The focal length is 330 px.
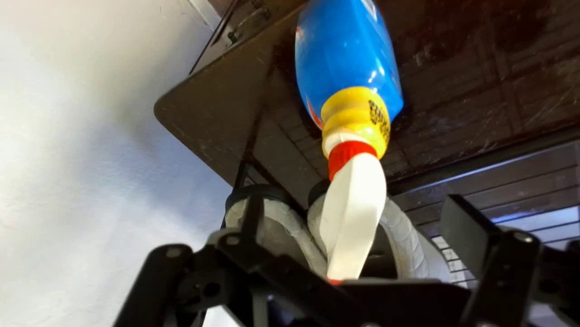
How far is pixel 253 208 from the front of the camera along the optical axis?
14.1 cm

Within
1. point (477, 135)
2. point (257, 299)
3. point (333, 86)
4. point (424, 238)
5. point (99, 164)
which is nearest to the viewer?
point (257, 299)

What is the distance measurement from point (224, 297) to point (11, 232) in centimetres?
56.9

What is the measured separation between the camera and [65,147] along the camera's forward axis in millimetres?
606

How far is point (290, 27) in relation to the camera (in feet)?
1.25

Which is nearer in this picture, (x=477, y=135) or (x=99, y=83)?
(x=477, y=135)

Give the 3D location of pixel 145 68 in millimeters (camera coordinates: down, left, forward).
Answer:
(-236, 356, 807)

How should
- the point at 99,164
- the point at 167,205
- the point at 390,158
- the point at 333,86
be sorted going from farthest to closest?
the point at 167,205 → the point at 99,164 → the point at 390,158 → the point at 333,86

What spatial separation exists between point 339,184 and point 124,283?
0.58 meters

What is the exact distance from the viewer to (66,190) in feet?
1.93

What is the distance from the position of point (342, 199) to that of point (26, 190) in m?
0.57

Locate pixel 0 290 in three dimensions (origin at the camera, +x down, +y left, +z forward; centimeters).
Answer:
(18.1, 42.4, 48.4)

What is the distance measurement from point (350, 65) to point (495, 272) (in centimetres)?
18.6

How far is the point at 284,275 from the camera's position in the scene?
0.09 m

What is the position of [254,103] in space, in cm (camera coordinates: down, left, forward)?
(-8.7, 5.3, 46.1)

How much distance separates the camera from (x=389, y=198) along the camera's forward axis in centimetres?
31.7

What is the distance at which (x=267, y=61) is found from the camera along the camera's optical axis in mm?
413

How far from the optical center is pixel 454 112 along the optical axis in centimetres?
43.4

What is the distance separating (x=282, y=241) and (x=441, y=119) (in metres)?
0.27

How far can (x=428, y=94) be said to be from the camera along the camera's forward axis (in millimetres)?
418

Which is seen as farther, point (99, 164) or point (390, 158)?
point (99, 164)

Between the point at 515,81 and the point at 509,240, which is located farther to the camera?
the point at 515,81

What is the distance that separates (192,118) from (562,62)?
0.47m
